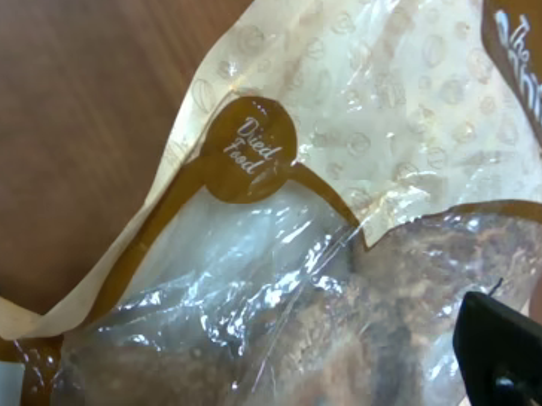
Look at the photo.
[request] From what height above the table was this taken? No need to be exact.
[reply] 11 cm
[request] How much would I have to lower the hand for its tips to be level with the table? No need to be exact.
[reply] 2 cm
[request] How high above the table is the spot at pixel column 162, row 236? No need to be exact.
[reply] 0 cm
